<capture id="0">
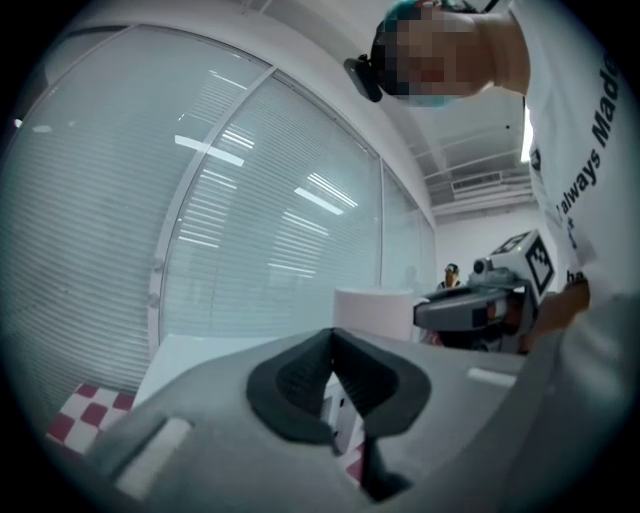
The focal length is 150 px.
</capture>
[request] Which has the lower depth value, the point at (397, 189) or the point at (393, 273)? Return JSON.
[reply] {"answer": "point at (393, 273)"}
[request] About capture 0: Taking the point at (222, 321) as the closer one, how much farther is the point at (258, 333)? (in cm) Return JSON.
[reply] {"answer_cm": 8.4}
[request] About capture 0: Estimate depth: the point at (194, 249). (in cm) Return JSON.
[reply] {"answer_cm": 44.4}
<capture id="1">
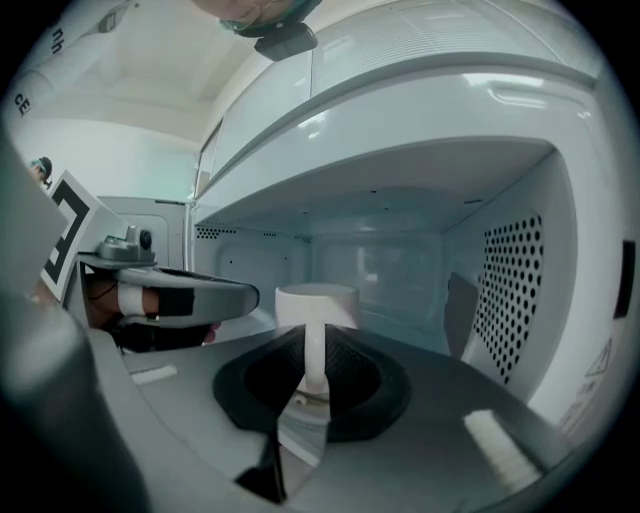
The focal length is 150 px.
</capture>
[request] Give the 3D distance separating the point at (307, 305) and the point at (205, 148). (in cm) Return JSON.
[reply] {"answer_cm": 299.7}
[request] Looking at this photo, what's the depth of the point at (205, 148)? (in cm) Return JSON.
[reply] {"answer_cm": 174.6}
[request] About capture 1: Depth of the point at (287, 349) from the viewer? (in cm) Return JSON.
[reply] {"answer_cm": 8.1}
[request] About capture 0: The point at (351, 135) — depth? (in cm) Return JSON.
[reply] {"answer_cm": 111.0}
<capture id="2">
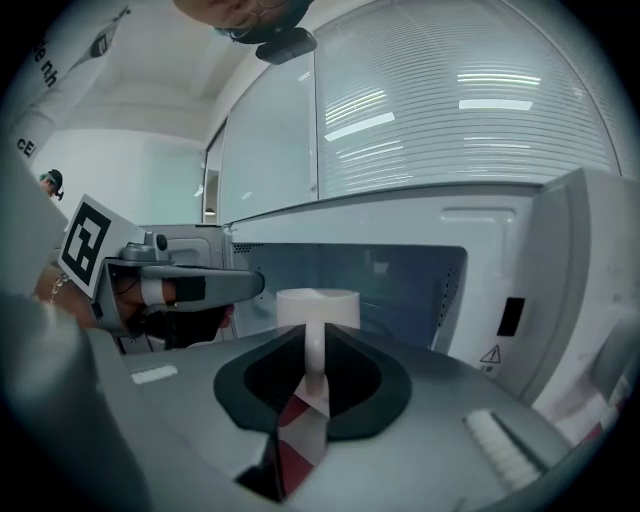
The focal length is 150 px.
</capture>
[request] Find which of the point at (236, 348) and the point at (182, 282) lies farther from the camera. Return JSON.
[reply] {"answer": "point at (182, 282)"}
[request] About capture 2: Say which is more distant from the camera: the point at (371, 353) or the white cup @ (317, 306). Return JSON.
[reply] {"answer": "white cup @ (317, 306)"}
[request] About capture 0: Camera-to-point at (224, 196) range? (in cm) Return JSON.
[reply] {"answer_cm": 51.6}
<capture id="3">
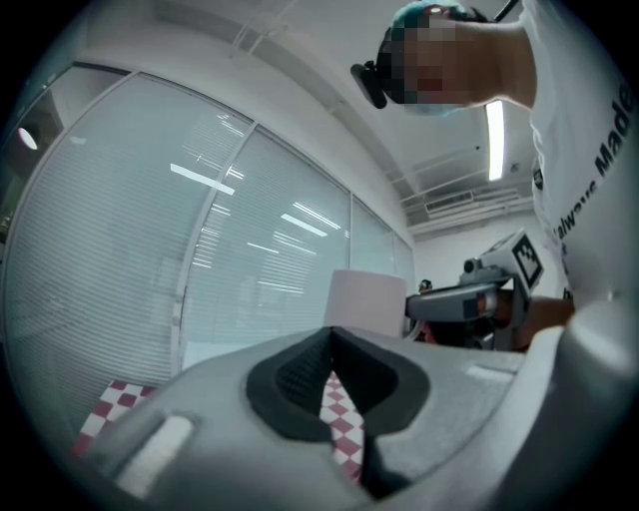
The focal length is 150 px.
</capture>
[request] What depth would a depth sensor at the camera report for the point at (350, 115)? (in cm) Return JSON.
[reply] {"answer_cm": 185.6}
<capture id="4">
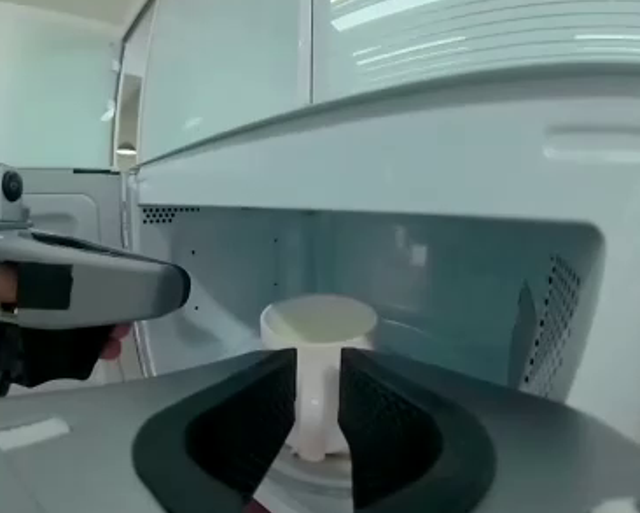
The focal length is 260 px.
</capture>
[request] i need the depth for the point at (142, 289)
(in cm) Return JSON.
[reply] {"answer_cm": 10.9}
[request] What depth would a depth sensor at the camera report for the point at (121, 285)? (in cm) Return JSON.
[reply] {"answer_cm": 10.2}
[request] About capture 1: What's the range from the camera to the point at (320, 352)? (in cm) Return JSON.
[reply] {"answer_cm": 9.6}
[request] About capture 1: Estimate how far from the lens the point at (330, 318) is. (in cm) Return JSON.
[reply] {"answer_cm": 10.7}
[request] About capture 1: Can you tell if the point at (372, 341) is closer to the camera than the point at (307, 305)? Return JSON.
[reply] {"answer": true}
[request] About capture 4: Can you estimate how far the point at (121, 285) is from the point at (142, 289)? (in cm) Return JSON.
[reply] {"answer_cm": 1.0}
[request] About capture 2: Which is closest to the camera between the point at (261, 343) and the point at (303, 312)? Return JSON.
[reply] {"answer": "point at (261, 343)"}
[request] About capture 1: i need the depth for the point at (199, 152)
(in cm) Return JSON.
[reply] {"answer_cm": 187.3}
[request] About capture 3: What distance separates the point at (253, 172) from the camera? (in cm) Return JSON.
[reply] {"answer_cm": 95.7}
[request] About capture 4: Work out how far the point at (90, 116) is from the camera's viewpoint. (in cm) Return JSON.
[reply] {"answer_cm": 180.3}
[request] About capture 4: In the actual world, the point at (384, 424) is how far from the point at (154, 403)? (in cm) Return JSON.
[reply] {"answer_cm": 6.6}
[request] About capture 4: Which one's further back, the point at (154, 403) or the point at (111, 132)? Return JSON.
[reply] {"answer": "point at (111, 132)"}
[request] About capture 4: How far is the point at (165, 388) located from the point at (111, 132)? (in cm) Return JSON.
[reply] {"answer_cm": 298.9}
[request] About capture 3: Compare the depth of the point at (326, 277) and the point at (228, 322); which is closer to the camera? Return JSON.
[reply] {"answer": "point at (228, 322)"}
